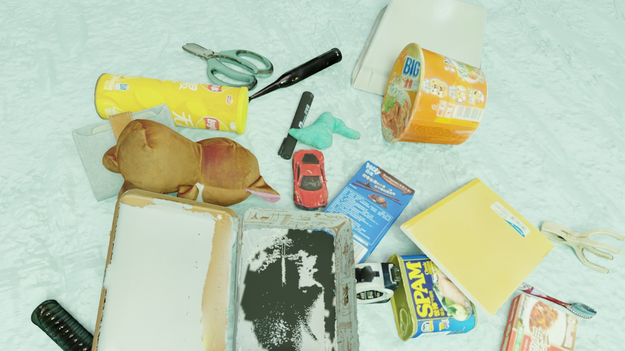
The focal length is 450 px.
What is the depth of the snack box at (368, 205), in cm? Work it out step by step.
Edges: (410, 188), (354, 262)
True span across the line of sight: about 12.9 cm
Span in the image = sqrt((410 - 354)^2 + (262 - 188)^2) = 93 px
Distance from the camera = focal length * true span / span in the image = 450 * 12.9 / 93 = 62.4 cm
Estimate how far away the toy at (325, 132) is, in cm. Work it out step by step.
Edges: (289, 130), (360, 136)
True span across the line of sight: about 11.0 cm
Span in the image = sqrt((360 - 289)^2 + (136 - 130)^2) = 71 px
Distance from the camera = focal length * true span / span in the image = 450 * 11.0 / 71 = 69.7 cm
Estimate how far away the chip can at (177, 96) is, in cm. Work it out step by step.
Edges: (94, 96), (247, 111)
True span across the line of sight: about 23.0 cm
Span in the image = sqrt((247 - 94)^2 + (111 - 96)^2) = 154 px
Distance from the camera = focal length * true span / span in the image = 450 * 23.0 / 154 = 67.2 cm
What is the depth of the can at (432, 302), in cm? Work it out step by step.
Edges: (392, 307), (475, 307)
True span across the line of sight: about 10.3 cm
Span in the image = 475 - 392 = 83 px
Distance from the camera = focal length * true span / span in the image = 450 * 10.3 / 83 = 55.8 cm
